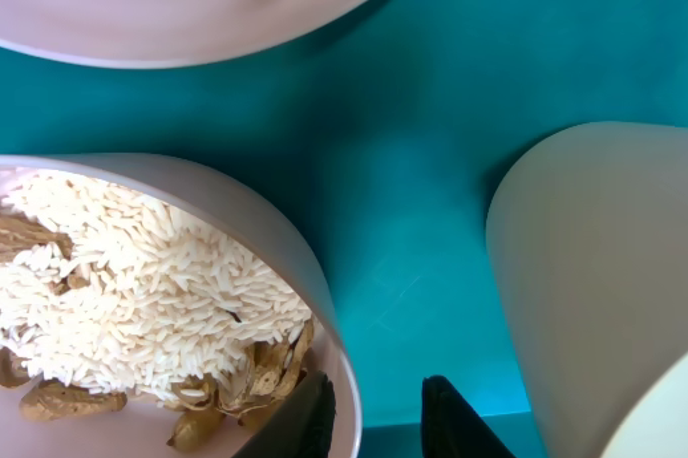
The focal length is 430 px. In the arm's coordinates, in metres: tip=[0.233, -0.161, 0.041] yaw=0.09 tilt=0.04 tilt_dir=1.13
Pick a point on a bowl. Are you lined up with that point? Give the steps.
Bowl: at (104, 445)
Going straight down, the gripper lands at: (372, 285)
Offset right in the picture ≈ -0.088 m
Offset up in the picture ≈ -0.047 m
Picture right, in the arm's axes = (cos(yaw), sin(yaw)) = (cos(0.09), sin(0.09)) = (0.996, 0.090)
Picture up, in the arm's axes = (-sin(yaw), cos(yaw)) = (-0.090, 0.996)
Move = offset right × picture right + offset up × picture up = -0.088 × (0.996, 0.090) + (-0.047) × (-0.090, 0.996) = (-0.083, -0.055) m
Target = tip + move = (0.233, -0.161) + (-0.083, -0.055) = (0.150, -0.216) m
Distance to move = √((-0.083)² + (-0.055)²) = 0.100 m
Lined up (within 0.02 m)? 0.100 ≥ 0.02, so no
